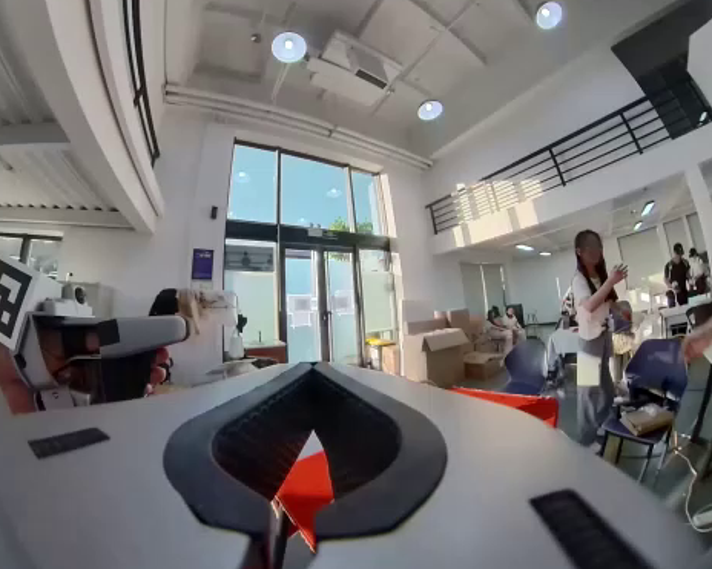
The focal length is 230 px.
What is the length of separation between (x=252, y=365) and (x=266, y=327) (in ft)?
4.24

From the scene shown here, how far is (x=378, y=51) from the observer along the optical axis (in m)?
2.71

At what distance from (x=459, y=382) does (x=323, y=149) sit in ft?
15.42

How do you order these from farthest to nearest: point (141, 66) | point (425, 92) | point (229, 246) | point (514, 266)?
point (514, 266) > point (425, 92) > point (229, 246) > point (141, 66)

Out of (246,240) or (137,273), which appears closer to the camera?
(137,273)

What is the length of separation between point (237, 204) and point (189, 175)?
0.89m

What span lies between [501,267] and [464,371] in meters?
5.39

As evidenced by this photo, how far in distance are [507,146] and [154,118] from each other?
6228 millimetres

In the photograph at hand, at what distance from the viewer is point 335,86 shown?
3148mm

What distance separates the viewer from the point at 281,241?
367.1cm

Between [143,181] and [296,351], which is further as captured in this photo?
[296,351]

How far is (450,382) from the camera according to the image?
3.29 m

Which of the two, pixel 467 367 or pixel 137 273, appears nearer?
pixel 137 273

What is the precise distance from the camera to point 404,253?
489.9cm

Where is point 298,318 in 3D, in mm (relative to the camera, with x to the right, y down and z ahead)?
(-940, 574, 3790)

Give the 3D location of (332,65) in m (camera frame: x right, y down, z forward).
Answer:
(-0.253, -3.443, 2.719)

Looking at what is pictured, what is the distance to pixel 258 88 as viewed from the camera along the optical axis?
124.35 inches

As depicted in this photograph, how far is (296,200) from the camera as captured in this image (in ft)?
13.00

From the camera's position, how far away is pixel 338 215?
447.4 centimetres

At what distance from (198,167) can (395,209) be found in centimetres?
393.5

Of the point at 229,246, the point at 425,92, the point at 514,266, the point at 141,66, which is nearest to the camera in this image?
the point at 141,66

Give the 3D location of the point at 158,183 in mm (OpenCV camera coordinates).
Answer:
(-2806, -1396, 2408)

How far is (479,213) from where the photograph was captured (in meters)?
4.64
